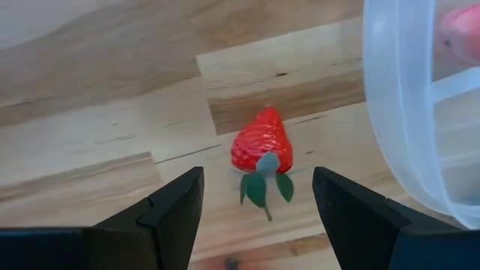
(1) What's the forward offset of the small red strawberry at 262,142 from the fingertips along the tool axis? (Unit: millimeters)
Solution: 20 mm
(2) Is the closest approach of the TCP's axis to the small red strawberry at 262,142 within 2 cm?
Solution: Yep
